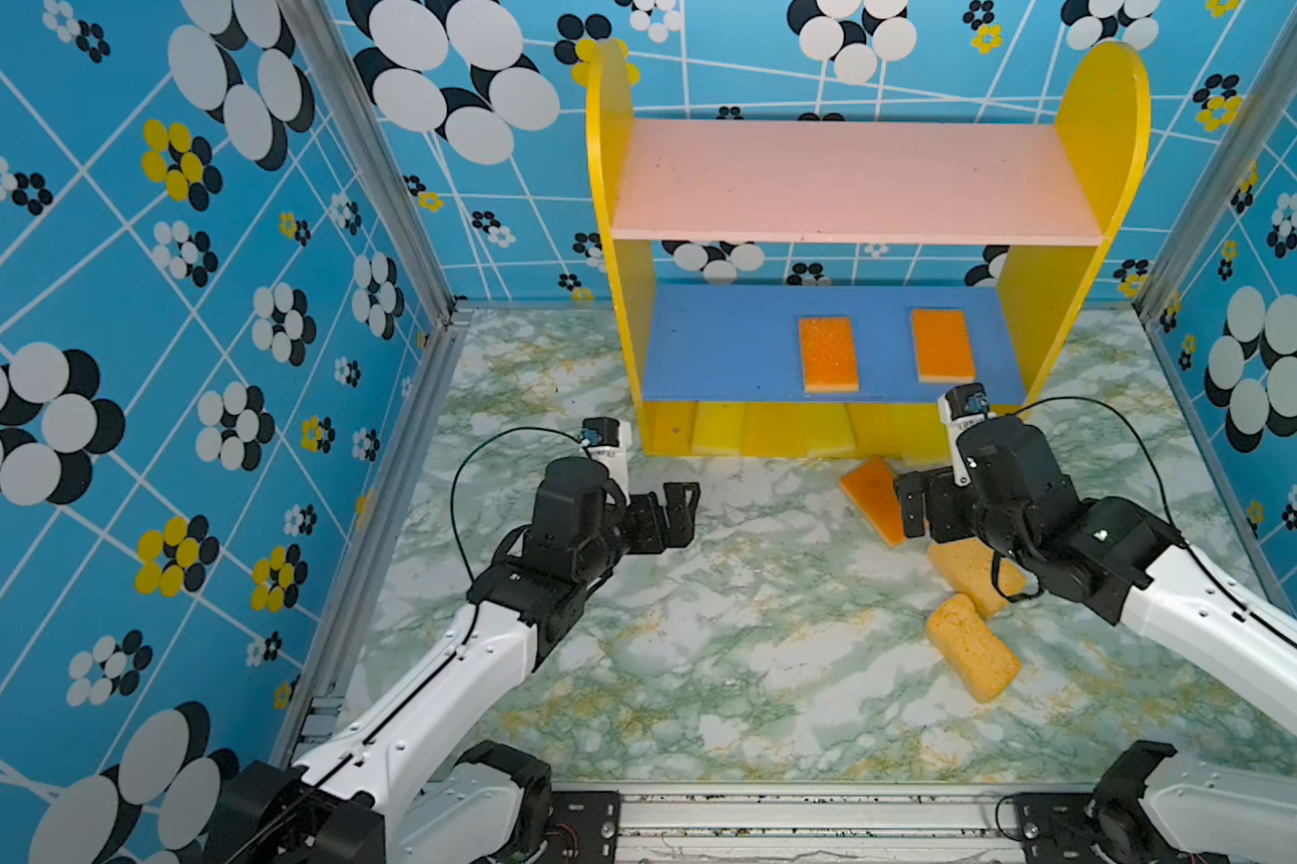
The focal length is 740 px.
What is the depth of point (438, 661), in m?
0.527
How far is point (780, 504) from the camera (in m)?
0.998
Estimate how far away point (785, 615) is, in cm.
90.3
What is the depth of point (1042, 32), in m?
0.924
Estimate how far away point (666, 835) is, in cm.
76.4
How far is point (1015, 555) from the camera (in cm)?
60.6
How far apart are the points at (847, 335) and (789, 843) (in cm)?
57.8
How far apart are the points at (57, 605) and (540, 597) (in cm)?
38.3
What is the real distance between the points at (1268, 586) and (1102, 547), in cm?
61.3
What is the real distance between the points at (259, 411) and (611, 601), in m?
0.459
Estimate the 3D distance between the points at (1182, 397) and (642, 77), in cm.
94.5
